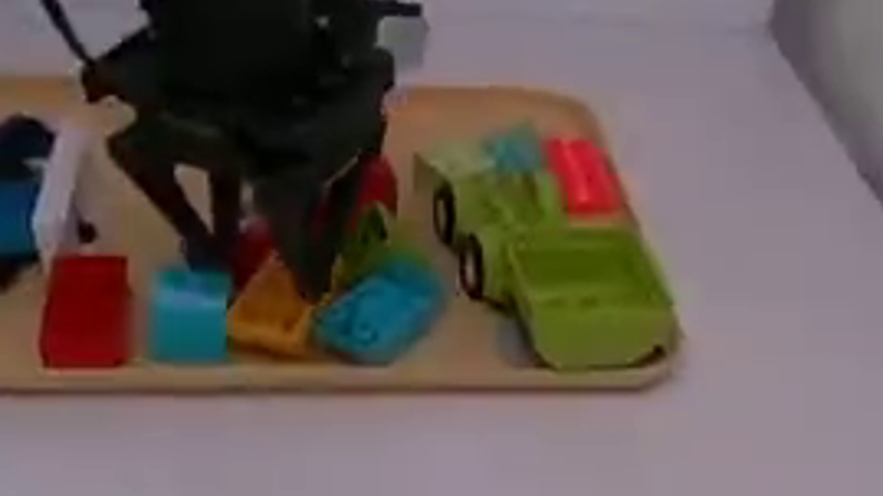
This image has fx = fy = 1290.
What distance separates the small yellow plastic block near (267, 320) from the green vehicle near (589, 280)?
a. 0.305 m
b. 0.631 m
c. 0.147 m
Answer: c
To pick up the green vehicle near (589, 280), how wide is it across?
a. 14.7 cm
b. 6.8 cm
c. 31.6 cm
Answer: b
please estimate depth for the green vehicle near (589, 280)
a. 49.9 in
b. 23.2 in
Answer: b
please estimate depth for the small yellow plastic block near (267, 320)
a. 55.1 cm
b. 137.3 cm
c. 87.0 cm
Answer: a
